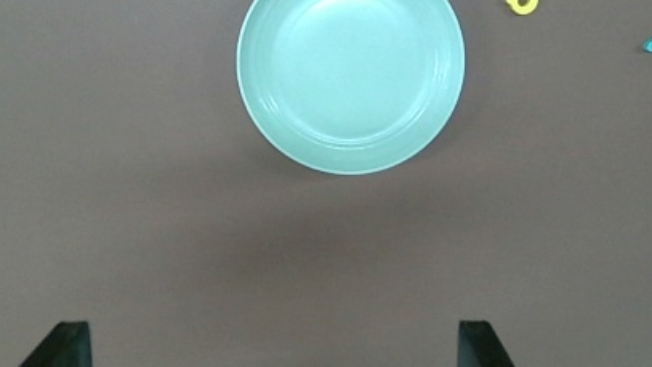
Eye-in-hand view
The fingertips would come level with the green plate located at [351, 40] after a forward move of 39.7 cm.
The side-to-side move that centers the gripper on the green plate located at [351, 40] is 4.1 cm to the right.
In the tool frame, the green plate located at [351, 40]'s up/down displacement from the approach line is 8.0 cm up.
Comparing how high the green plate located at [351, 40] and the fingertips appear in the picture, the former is higher.
